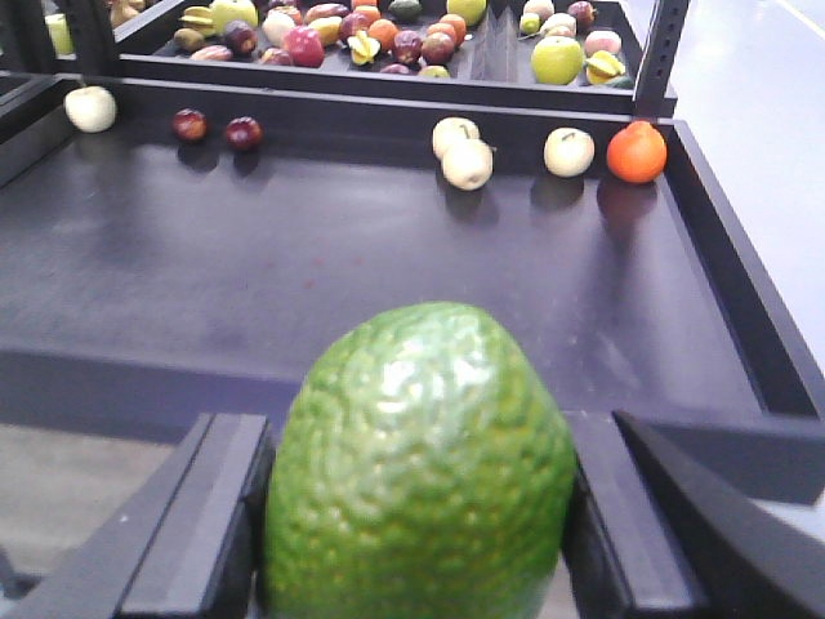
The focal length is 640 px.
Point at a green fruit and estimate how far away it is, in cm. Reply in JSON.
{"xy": [422, 482], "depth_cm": 9.4}
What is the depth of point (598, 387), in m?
0.70
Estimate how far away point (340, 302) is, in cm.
81.1
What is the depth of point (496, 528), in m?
0.10
